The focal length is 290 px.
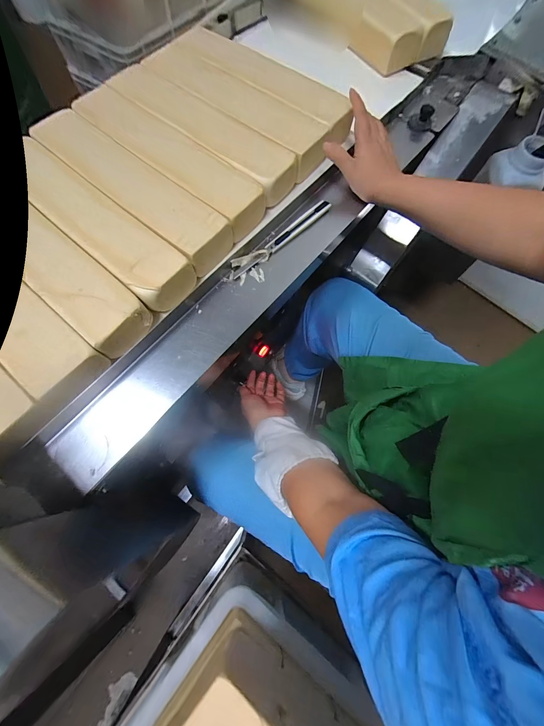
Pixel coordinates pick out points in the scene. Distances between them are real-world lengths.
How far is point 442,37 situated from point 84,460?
3.183 feet

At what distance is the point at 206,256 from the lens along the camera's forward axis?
397 mm

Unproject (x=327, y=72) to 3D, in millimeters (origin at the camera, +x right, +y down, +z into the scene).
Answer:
(123, -647, 641)

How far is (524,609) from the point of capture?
13.4 centimetres

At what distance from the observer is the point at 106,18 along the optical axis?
0.950 m

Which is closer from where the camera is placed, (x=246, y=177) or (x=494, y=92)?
(x=246, y=177)

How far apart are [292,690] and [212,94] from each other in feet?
2.689

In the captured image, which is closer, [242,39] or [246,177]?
[246,177]

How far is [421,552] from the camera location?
0.717 ft

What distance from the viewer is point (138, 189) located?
0.401 m

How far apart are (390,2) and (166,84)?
0.463 m

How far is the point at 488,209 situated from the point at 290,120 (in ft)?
1.043

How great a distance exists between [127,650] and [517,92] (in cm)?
179.3

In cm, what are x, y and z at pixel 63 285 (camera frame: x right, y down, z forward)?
(-25.5, -9.5, 35.2)

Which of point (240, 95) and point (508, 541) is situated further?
point (240, 95)

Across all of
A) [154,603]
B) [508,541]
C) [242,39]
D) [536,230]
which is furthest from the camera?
[154,603]

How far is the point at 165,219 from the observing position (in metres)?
0.386

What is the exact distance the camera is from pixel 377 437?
0.401m

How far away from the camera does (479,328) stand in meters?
1.360

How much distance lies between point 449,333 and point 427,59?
1.065 metres

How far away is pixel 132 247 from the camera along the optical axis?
370 mm

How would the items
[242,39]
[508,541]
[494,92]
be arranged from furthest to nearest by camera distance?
[242,39], [494,92], [508,541]

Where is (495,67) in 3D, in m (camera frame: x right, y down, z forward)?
(0.431, -0.570, 0.556)
